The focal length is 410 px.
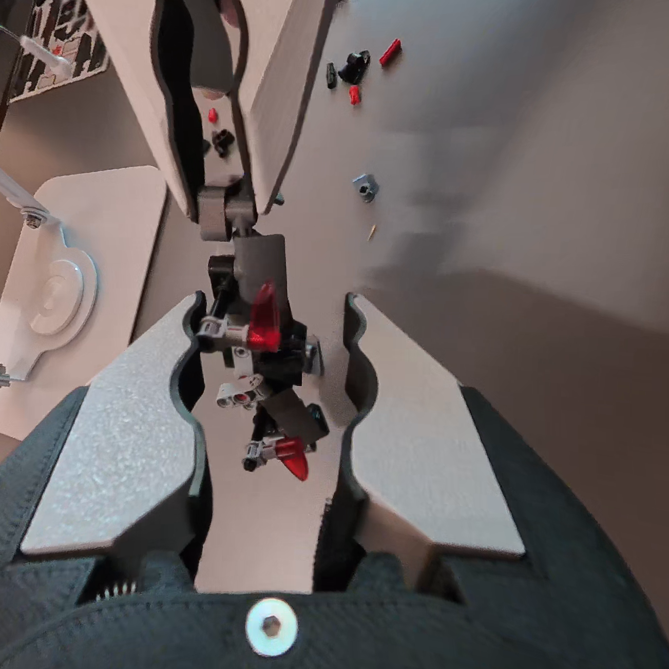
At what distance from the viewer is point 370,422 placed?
8.4 cm

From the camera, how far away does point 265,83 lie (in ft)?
0.316

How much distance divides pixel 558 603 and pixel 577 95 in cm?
23.6

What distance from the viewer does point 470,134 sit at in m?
0.234

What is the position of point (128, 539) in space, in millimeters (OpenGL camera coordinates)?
(-32, -31, -58)

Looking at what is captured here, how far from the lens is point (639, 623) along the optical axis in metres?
0.059

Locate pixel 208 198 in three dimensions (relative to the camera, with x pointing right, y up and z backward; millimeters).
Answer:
(-35, 37, -110)

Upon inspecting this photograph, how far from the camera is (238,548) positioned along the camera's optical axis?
0.713 feet

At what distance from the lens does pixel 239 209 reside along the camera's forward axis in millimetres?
112

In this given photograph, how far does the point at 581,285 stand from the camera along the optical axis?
0.200 meters

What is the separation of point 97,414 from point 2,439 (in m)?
0.318

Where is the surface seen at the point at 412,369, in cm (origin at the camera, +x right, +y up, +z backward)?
(1.7, -0.8, -10.1)

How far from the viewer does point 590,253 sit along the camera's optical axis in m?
0.203

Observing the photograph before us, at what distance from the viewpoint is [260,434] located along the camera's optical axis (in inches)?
5.06
